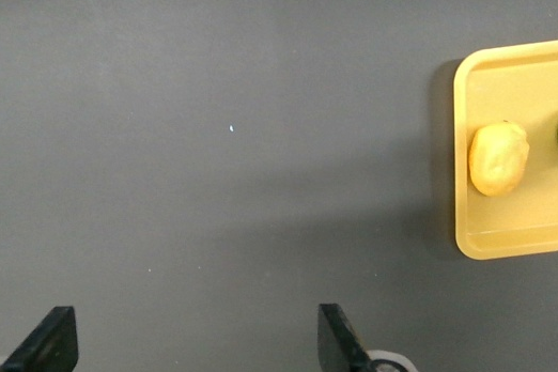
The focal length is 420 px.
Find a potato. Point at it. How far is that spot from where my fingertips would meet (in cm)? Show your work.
Where the fingertips would meet: at (198, 332), depth ≈ 16.4 cm
Potato: at (497, 155), depth ≈ 48.4 cm
Forward = object depth − fingertip depth = 48.4 − 16.4 = 32.0 cm
Right of the fingertips ≈ 33.2 cm
Down from the fingertips ≈ -8.6 cm
Total distance = √(forward² + right² + down²) = √(32.0² + 33.2² + (-8.6)²) = 46.9 cm
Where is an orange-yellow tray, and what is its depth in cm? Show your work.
Position in the image: (512, 82)
Edges: (508, 47), (508, 256)
Size in pixels = 256 − 47 = 209 px
Actual size ≈ 26.0 cm
Distance from the camera = focal length × actual size / size in pixels = 420 × 26.0 / 209 = 52.2 cm
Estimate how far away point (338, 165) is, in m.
0.528
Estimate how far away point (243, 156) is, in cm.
52.4
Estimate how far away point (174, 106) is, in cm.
51.1
